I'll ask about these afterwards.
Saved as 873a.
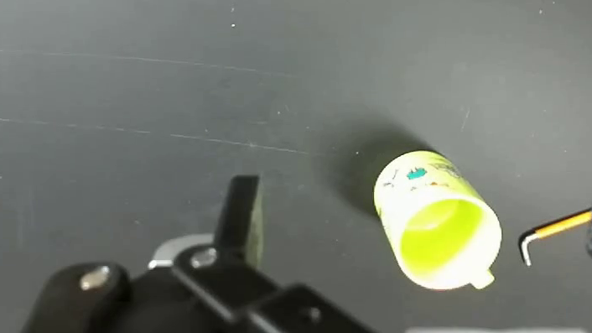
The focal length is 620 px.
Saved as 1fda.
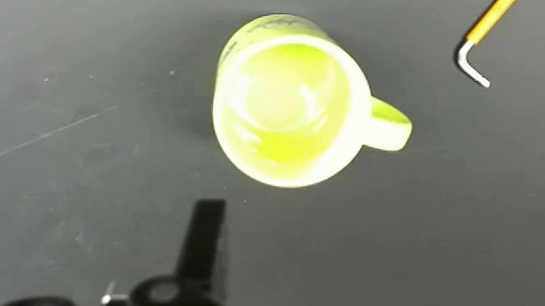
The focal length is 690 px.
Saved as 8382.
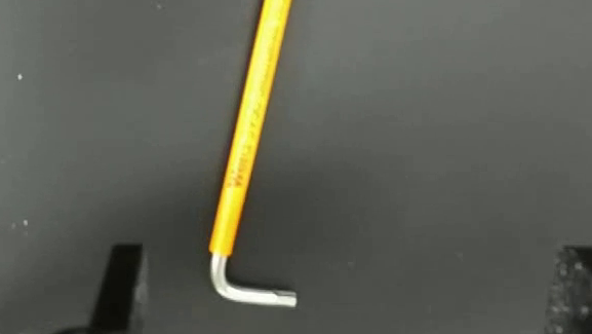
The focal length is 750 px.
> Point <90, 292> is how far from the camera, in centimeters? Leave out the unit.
25.9
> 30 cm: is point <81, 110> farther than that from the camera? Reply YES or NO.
NO
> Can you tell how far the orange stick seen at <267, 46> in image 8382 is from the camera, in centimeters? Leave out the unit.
24.2
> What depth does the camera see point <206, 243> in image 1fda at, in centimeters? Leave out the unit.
13.6
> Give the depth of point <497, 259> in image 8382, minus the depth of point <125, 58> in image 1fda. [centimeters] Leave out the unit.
-16.4
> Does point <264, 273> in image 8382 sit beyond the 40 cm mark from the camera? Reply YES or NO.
NO
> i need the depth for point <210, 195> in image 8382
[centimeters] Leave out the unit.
25.8
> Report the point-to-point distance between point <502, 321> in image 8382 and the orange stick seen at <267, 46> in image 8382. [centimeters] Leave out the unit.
14.7
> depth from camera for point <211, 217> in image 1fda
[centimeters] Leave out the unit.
14.5
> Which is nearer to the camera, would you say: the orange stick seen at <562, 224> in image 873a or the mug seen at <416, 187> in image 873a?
mug
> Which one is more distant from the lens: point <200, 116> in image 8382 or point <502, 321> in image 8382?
point <502, 321> in image 8382
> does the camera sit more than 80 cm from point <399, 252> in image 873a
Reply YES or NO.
NO
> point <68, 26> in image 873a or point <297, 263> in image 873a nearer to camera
point <68, 26> in image 873a
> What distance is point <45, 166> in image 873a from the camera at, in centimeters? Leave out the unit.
55.1
